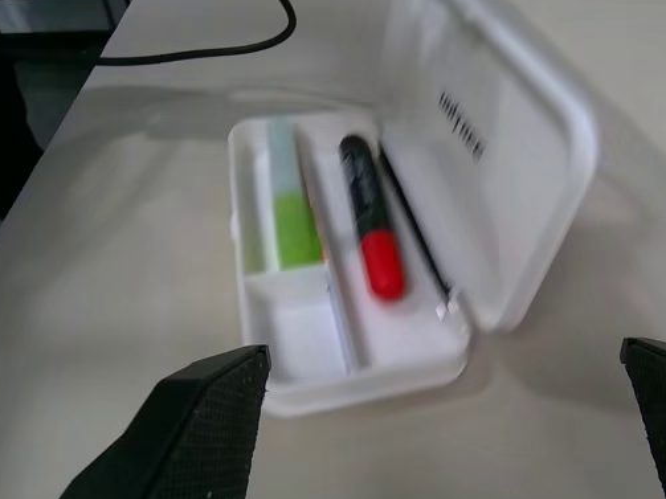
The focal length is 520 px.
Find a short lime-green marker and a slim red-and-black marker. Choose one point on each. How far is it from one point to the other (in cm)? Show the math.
Short lime-green marker: pixel (291, 215), depth ~ 24.8 cm
Slim red-and-black marker: pixel (368, 223), depth ~ 25.0 cm
Difference across the image ~ 3.7 cm
Depth difference = 25.0 - 24.8 = 0.2 cm
Distance = sqrt(difference across the image**2 + depth difference**2) = sqrt(3.7**2 + 0.2**2) = 3.7 cm
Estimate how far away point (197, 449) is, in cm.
6.7
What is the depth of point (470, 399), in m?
0.20
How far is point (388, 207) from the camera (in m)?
0.28
